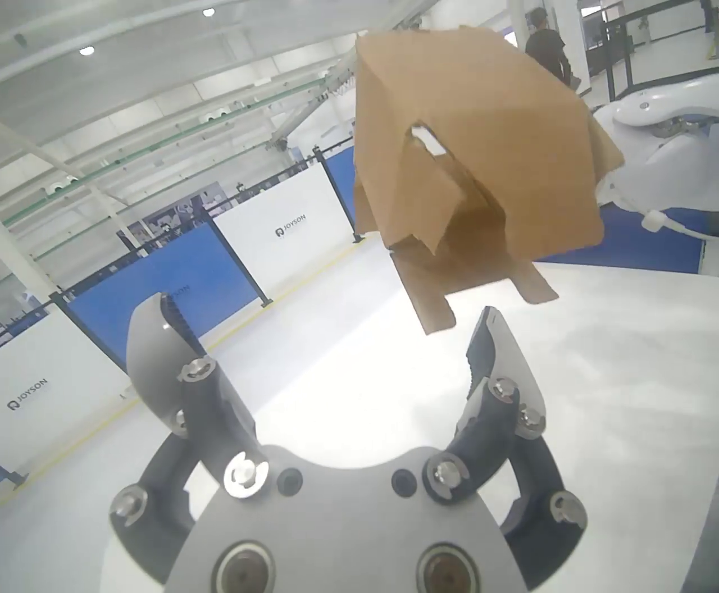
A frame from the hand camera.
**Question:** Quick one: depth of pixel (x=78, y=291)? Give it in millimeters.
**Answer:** I'd estimate 2266 mm.

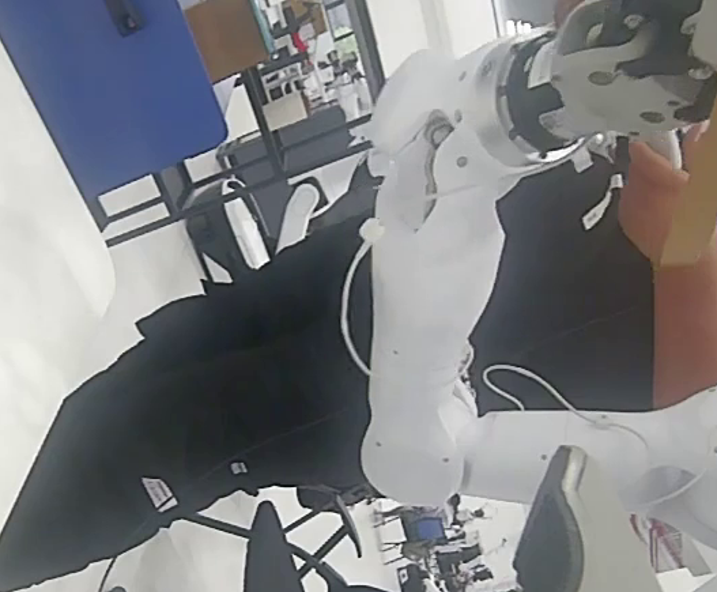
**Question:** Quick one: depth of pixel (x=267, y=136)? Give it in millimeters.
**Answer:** I'd estimate 2014 mm.

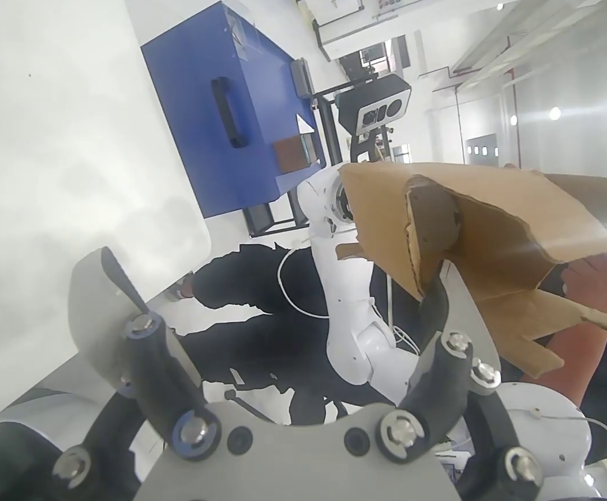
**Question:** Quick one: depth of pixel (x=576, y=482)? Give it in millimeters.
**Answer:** I'd estimate 249 mm.

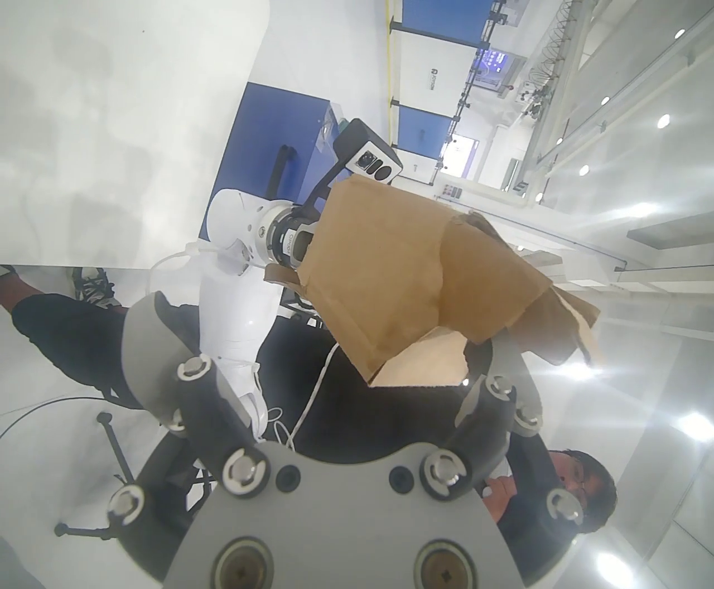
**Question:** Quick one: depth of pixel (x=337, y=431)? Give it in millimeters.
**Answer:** I'd estimate 586 mm.

